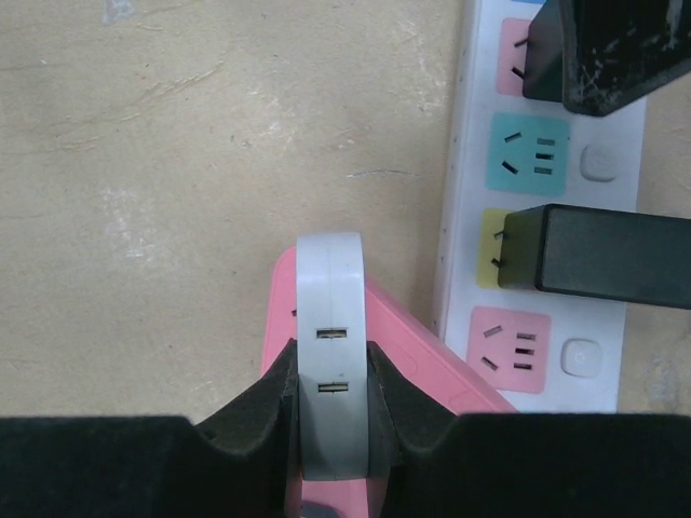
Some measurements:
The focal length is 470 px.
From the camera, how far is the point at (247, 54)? It's about 23.6 centimeters away.
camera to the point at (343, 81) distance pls Estimated at 23.4 centimeters.
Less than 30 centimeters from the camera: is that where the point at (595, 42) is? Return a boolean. True
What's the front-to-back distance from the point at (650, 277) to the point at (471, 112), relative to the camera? Around 4.9 centimeters, I think.
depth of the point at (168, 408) Its depth is about 22.7 centimeters.
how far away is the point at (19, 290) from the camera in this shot It's 23.1 centimeters away.
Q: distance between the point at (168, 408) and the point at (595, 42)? Looks like 22.5 centimeters.
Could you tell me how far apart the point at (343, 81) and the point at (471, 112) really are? About 6.9 centimeters, straight-line.
